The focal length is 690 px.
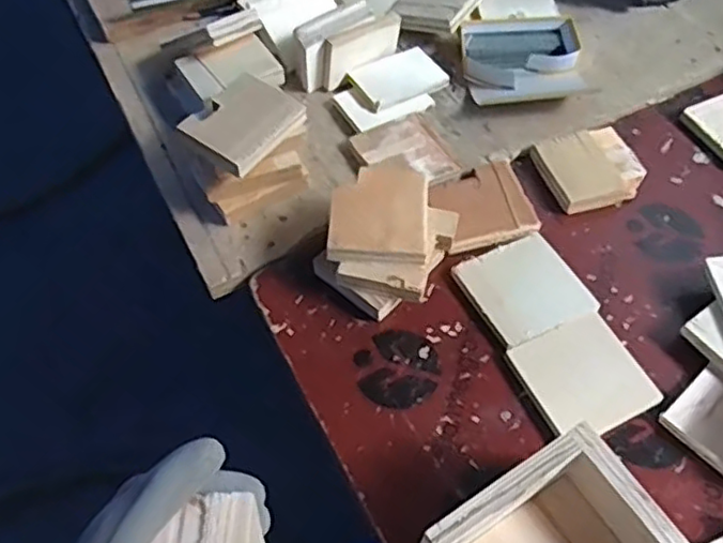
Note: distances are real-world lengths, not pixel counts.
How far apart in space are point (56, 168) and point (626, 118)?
1187 mm

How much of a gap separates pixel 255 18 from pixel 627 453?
543 mm

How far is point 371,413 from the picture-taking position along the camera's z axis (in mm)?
543

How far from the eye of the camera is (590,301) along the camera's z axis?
586mm

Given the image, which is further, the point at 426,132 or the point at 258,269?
the point at 426,132

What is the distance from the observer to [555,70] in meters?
0.731

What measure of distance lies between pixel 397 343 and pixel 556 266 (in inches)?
6.22

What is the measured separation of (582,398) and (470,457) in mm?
101

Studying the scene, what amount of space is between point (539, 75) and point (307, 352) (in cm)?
39.6

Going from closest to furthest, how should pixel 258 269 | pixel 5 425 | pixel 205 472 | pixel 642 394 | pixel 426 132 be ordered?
pixel 205 472 → pixel 642 394 → pixel 258 269 → pixel 426 132 → pixel 5 425

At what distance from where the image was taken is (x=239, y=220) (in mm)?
642

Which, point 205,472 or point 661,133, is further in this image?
point 661,133

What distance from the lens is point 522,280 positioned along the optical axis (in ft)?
1.960

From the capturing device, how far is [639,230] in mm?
635

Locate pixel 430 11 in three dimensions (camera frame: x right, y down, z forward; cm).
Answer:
(7.7, -28.8, 75.7)

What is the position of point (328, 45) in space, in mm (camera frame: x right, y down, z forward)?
(-32, -228, 693)

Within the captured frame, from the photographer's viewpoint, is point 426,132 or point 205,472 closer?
point 205,472

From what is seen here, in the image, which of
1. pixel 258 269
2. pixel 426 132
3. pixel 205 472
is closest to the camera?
pixel 205 472

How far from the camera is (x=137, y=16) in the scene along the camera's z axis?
0.761m

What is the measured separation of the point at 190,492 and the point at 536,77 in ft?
1.920

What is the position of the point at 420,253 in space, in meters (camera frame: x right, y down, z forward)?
(0.049, -0.015, 0.562)

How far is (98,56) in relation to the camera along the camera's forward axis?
2.508 feet

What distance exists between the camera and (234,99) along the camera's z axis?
0.619 metres
